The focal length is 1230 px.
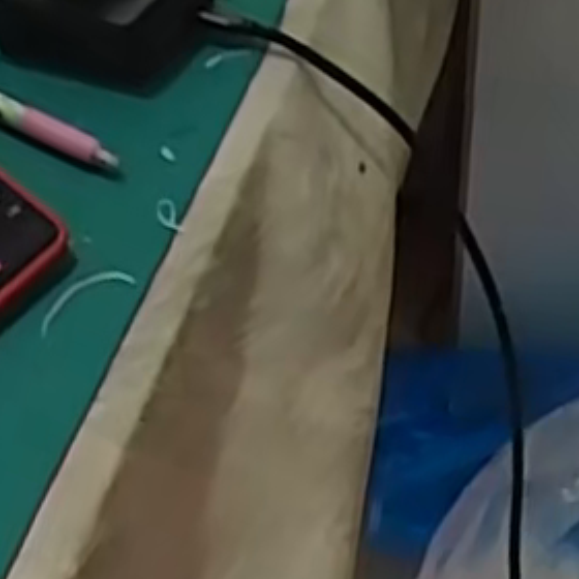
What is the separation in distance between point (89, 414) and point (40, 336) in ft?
0.139

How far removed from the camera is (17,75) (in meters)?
0.558

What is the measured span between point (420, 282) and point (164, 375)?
95.4 centimetres

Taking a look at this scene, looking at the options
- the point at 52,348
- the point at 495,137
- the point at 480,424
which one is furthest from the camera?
the point at 495,137

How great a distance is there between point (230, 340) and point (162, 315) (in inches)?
1.55

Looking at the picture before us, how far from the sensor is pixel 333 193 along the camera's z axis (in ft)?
1.739

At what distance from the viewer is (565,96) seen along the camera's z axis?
1.215 metres

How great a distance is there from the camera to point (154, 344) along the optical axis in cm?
43.0

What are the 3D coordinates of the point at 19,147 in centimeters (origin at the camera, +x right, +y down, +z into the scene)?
(-10.9, -5.7, 51.0)

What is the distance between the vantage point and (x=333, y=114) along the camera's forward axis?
1.806ft

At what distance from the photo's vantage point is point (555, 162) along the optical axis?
4.267 feet

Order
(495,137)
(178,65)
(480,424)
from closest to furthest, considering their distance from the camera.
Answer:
(178,65) < (480,424) < (495,137)

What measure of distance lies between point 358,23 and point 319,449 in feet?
0.733

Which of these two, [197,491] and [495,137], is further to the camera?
[495,137]

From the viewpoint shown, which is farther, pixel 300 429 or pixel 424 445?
pixel 424 445

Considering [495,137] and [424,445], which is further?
[495,137]

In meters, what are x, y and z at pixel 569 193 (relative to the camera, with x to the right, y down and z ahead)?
(0.306, -0.105, 1.346)

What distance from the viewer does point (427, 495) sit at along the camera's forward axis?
108.4 cm

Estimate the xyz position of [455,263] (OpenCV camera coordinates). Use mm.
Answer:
(180, -28, 1335)

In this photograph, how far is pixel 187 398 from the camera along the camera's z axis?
44.4cm

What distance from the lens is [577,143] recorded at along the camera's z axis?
1277 mm

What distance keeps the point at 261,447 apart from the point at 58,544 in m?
0.106

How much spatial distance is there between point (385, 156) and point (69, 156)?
143 mm
